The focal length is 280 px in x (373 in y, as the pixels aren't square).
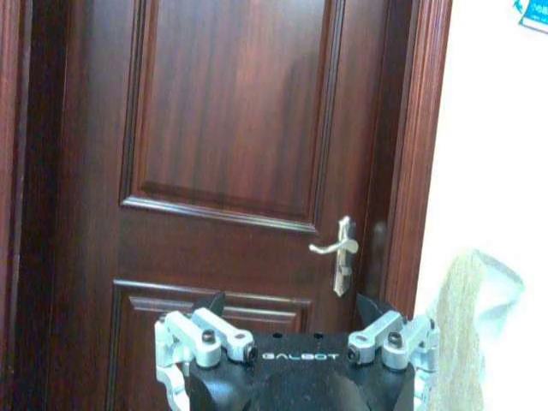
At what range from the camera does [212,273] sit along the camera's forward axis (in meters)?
0.65

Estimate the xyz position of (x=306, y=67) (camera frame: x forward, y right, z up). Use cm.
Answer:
(65.9, 6.7, 25.1)

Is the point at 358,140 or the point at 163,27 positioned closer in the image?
the point at 163,27

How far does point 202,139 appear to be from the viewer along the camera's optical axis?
2.065 ft

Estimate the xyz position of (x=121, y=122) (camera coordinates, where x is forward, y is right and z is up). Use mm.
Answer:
(596, -336, 138)

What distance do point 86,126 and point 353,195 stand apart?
609mm

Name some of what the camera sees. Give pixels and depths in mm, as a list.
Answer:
- door handle (340, 251): 670 mm

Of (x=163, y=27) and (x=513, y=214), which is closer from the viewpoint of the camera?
(x=163, y=27)

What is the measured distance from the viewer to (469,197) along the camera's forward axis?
2.104 feet

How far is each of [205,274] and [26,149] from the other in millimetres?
366

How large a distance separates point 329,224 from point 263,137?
0.23 metres

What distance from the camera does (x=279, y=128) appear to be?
657mm

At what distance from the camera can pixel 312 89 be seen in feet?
2.18

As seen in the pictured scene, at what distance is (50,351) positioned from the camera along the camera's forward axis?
0.59m

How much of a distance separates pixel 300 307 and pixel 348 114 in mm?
375

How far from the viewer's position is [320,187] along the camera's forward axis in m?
0.68

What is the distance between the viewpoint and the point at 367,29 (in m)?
0.68
